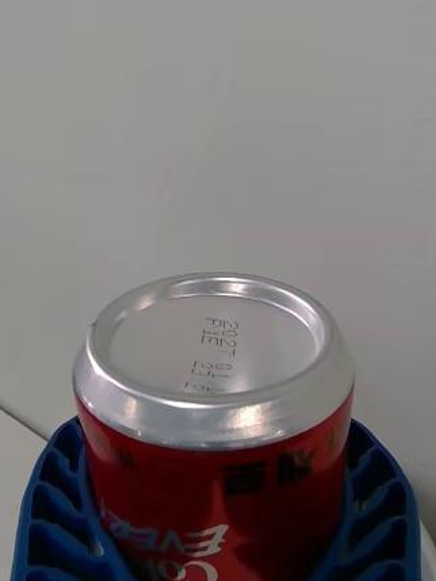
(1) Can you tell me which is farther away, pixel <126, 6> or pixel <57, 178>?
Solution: pixel <57, 178>
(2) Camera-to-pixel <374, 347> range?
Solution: 280 millimetres
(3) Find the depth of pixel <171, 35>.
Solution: 250 millimetres
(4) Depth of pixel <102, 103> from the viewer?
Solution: 299 millimetres
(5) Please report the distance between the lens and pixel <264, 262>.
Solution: 292 millimetres
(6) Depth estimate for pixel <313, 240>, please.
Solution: 266 millimetres
